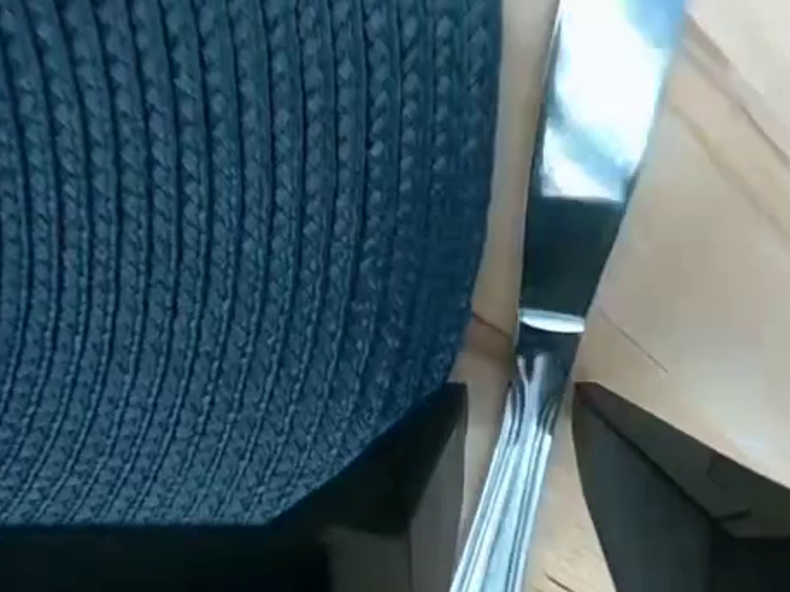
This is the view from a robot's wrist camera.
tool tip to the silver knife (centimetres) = 6.6
